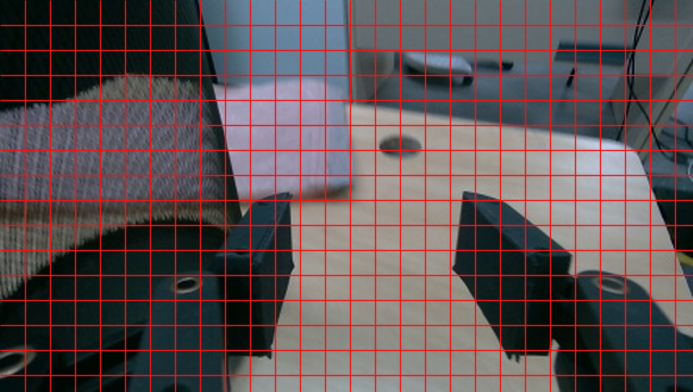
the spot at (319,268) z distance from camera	11.4 inches
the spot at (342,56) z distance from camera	62.9 inches
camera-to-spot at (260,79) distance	72.9 inches
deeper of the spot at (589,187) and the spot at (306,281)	the spot at (589,187)
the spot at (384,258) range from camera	11.6 inches
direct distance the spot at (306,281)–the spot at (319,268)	0.6 inches
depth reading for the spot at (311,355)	9.2 inches
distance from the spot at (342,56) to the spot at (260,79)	19.6 inches
